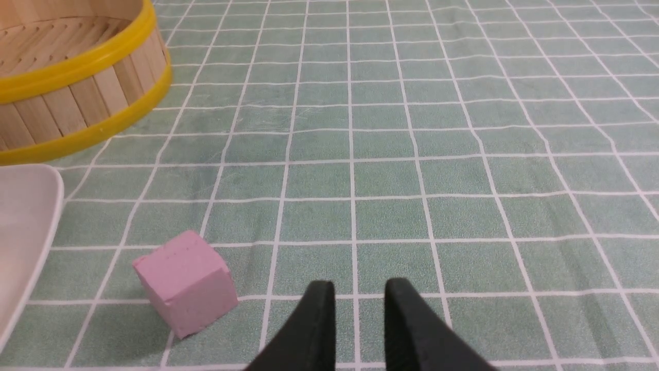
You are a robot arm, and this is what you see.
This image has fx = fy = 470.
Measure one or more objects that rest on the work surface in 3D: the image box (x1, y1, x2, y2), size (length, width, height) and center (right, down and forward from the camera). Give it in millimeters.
- pink cube: [132, 230, 238, 339]; [36, 35, 35]; [-73, 53, 244] mm

